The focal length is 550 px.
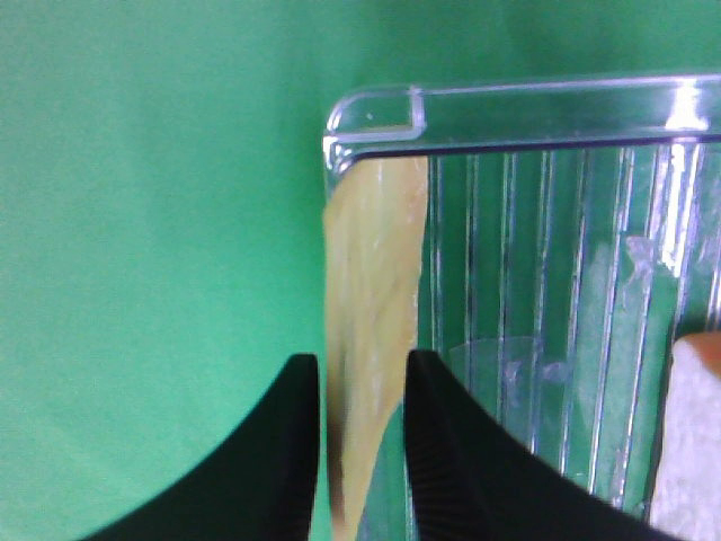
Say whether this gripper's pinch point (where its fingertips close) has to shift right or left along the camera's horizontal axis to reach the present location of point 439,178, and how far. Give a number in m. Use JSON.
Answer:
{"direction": "right", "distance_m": 0.025}

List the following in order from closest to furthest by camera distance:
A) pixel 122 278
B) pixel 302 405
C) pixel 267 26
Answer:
pixel 302 405, pixel 267 26, pixel 122 278

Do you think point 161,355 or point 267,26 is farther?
point 161,355

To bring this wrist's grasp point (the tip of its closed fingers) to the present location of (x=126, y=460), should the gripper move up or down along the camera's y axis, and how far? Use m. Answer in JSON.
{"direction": "down", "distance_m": 0.047}

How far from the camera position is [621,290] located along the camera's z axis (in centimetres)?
18.0

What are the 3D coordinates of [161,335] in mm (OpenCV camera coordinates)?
(-67, 30, 189)

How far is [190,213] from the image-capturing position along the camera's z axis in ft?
0.575

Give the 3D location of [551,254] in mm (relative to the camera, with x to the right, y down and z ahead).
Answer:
(61, 3, 177)

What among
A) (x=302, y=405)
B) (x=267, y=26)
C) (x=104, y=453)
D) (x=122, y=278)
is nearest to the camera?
(x=302, y=405)

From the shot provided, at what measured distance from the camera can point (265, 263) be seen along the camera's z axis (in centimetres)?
18.0

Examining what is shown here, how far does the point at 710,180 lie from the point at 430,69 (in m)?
0.090

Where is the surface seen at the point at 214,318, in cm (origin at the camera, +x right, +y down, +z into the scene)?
(-4.8, 2.4, 18.7)

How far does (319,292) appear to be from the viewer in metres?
0.183

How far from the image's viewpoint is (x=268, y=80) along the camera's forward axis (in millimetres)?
162

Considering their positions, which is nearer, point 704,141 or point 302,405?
point 302,405

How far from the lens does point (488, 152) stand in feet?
0.546

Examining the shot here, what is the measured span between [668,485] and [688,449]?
0.019m

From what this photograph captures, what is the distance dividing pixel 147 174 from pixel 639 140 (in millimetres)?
148

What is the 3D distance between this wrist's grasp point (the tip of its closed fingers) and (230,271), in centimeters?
7.7

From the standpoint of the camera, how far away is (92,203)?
0.575ft

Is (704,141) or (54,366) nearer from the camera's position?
(704,141)

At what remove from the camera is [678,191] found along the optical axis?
169 millimetres

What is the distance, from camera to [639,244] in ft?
0.573

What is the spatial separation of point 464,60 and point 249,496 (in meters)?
0.131

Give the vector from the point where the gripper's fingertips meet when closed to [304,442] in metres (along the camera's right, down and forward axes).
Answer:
(-0.009, 0.002, -0.024)

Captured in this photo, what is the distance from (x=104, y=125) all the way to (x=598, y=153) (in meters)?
0.147

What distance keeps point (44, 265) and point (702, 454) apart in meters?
0.214
